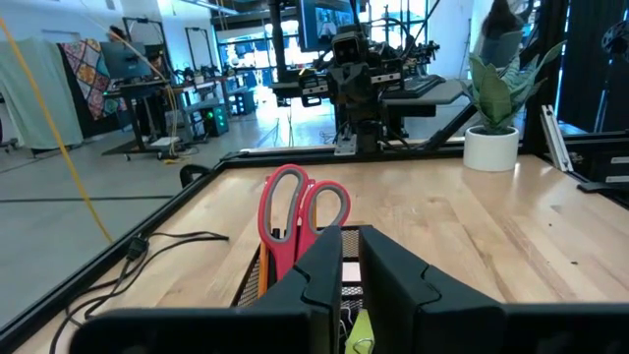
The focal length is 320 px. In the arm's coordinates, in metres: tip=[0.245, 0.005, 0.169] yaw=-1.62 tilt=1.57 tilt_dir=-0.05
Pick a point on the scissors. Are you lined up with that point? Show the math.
Scissors: at (287, 247)
Going straight down, the gripper lands: below the image
Offset right in the image ≈ -0.039 m
Offset up in the image ≈ 0.114 m
Image right, in the arm's axes = (cos(yaw), sin(yaw)) = (cos(-1.62), sin(-1.62)) = (-0.049, -0.999)
Image up, in the arm's axes = (-sin(yaw), cos(yaw)) = (0.999, -0.049)
Move = offset right · image right + offset up · image up = -0.039 · (-0.049, -0.999) + 0.114 · (0.999, -0.049) = (0.116, 0.033) m
New position = tip + move = (0.245, 0.005) + (0.116, 0.033) = (0.361, 0.038) m
Length of the move = √(0.116² + 0.033²) = 0.121 m
Lined up (within 0.02 m)? 0.121 ≥ 0.02, so no
